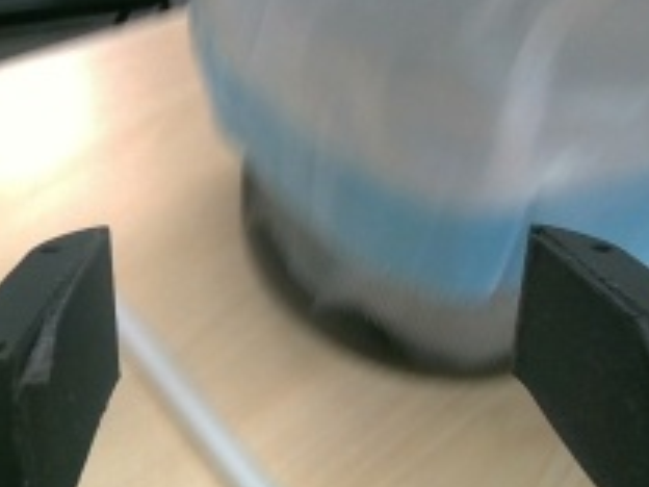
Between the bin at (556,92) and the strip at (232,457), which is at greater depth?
the strip

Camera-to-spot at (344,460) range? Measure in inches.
10.7 inches

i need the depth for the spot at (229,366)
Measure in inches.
11.5 inches

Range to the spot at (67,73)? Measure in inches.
16.1 inches

